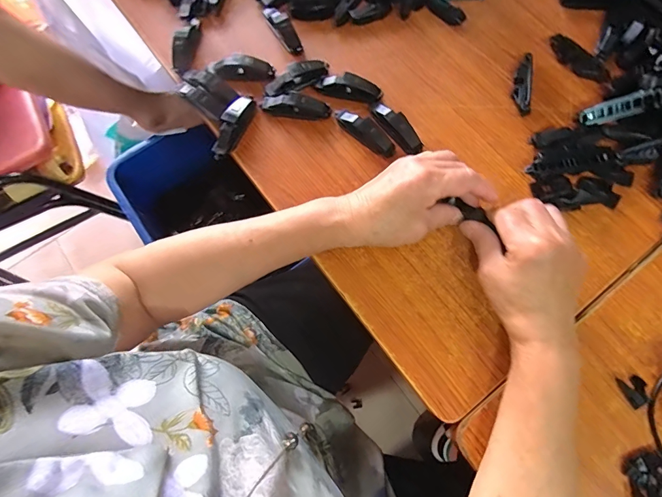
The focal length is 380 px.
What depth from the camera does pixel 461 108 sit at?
42.4 centimetres

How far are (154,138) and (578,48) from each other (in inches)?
29.34

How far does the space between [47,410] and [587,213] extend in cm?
45.6

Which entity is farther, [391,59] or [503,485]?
[391,59]

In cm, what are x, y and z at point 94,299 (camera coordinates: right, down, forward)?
(-16.9, 3.7, 28.7)

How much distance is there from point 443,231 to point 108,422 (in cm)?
30.7

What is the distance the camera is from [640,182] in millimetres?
377

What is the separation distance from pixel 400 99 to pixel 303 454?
373 millimetres

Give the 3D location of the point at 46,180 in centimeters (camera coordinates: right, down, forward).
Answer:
(-51.5, -12.5, 73.2)

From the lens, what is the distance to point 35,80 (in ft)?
1.81

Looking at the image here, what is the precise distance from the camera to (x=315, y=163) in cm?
42.0

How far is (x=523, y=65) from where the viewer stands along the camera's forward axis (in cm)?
41.5

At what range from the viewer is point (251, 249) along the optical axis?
0.35 meters

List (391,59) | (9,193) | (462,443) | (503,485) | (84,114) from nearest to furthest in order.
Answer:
(503,485), (462,443), (391,59), (9,193), (84,114)

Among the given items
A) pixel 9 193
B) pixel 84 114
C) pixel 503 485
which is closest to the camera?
pixel 503 485

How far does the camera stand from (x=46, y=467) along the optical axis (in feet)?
0.57

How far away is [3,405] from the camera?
188 millimetres

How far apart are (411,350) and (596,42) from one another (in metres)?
0.42

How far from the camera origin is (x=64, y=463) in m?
0.18

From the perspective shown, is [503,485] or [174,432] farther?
[503,485]

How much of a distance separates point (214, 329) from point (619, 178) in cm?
46.9

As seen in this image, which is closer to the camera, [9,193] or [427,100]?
[427,100]

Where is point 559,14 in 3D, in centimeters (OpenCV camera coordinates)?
(28.6, -29.2, 45.1)
